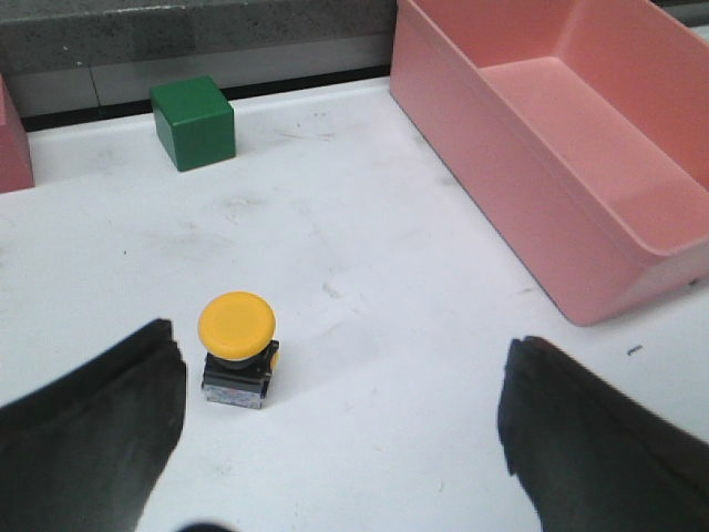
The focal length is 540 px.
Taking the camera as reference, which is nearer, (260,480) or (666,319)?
(260,480)

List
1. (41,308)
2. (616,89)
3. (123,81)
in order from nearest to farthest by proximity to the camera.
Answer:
(41,308), (123,81), (616,89)

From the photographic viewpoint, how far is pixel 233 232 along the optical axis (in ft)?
1.318

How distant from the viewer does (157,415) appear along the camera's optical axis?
0.322 feet

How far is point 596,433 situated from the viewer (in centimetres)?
8.3

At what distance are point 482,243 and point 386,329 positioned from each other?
0.114 meters

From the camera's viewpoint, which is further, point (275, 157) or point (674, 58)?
point (674, 58)

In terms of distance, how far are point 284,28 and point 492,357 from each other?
1.030 ft

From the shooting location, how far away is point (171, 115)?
400 mm

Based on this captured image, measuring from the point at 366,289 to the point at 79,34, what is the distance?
0.278 m

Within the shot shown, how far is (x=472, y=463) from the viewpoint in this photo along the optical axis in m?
0.318

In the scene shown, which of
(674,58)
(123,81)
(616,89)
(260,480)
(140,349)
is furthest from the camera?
(616,89)

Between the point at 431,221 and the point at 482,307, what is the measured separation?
0.084 metres

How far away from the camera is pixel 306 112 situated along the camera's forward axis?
19.66 inches

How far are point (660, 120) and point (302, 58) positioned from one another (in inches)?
13.67

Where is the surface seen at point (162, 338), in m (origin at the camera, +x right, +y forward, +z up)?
(-0.036, 0.101, -0.018)

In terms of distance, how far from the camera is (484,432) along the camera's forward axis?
0.331 m

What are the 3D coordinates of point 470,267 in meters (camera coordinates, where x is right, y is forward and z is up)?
(0.086, 0.409, -0.020)

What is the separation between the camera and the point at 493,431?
1.089ft

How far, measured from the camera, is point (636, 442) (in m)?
0.075

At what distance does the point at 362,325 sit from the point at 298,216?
10.5 cm

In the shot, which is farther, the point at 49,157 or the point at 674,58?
the point at 674,58

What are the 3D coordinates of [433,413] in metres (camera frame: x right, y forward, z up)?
(0.048, 0.334, -0.106)
